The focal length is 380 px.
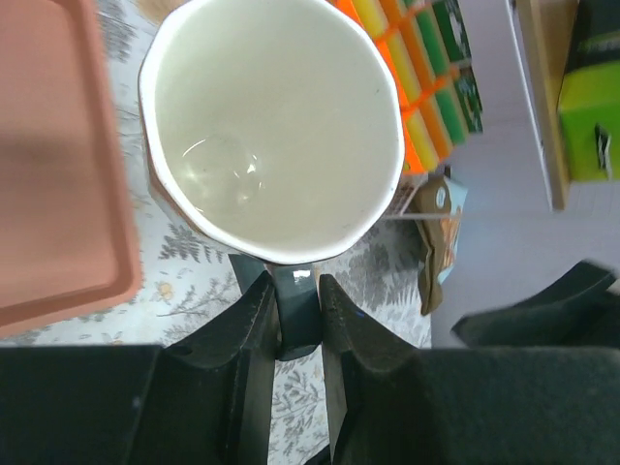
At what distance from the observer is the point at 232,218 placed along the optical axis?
0.17m

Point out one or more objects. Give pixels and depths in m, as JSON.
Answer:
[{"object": "dark handle", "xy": [295, 315], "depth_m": 0.124}]

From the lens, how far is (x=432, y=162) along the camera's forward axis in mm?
415

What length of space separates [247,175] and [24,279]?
7.50 inches

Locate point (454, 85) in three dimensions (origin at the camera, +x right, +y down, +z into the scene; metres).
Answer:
(0.161, -0.158, 0.398)

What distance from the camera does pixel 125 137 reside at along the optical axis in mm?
311

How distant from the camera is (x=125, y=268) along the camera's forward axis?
28.8cm

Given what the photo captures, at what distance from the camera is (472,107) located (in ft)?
1.36

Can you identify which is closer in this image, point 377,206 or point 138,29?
point 377,206

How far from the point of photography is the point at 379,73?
127 mm

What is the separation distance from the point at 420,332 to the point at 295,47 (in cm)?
66.7

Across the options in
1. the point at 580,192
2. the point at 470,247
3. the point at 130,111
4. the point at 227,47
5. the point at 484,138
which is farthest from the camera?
the point at 470,247

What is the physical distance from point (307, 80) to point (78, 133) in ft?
0.69

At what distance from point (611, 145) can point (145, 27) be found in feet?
1.35

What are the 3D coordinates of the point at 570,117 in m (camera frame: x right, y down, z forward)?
(0.229, -0.101, 0.322)

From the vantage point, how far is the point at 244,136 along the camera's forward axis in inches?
6.28

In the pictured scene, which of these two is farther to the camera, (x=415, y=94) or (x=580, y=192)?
(x=580, y=192)

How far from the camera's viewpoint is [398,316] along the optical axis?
644mm
